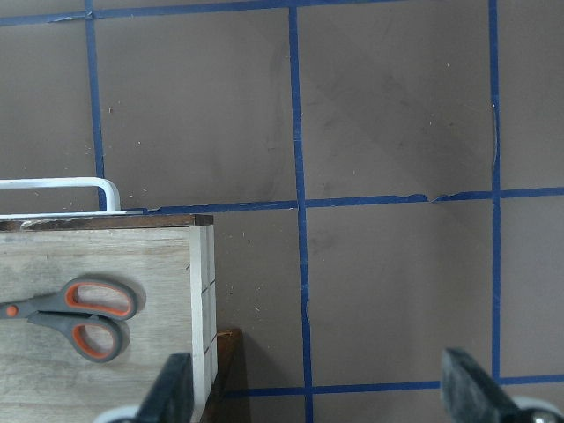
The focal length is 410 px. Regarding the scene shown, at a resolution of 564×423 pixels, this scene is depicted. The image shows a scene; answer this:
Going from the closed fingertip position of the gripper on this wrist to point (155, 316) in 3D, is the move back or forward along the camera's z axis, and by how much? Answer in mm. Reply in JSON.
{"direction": "forward", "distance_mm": 230}

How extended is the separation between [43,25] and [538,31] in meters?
0.591

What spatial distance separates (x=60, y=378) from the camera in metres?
0.391

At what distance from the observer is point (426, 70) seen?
48.9 centimetres

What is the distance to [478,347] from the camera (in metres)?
0.515

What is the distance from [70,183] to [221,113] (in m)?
0.202

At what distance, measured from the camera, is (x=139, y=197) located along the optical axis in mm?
505

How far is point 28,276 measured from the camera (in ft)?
1.287

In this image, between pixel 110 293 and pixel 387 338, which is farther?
pixel 387 338

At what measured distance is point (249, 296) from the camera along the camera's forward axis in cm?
51.2

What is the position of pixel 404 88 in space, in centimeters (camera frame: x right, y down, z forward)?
(14.5, -14.9, 49.1)

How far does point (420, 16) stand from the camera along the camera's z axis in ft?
1.588

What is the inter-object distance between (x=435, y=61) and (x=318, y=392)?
43.4 cm

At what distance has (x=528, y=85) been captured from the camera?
48.9 cm

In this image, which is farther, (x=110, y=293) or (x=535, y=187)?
(x=535, y=187)

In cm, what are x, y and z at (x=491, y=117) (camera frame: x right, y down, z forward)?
(25.1, -11.5, 49.2)

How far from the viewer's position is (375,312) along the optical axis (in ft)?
1.681

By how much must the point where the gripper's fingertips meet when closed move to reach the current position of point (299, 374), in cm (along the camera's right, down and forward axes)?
(0.8, 14.7, 35.9)

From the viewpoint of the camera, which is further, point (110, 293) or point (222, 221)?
point (222, 221)

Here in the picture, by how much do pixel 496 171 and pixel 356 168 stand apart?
0.171 meters

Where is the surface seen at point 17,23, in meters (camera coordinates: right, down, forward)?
(-0.320, -0.228, 0.488)

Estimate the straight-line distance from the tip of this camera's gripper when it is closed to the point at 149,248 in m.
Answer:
0.269

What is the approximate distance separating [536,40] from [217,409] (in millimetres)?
535

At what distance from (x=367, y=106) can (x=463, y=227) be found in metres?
0.191

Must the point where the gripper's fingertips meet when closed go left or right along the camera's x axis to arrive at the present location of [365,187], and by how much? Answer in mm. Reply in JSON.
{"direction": "right", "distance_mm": 88}
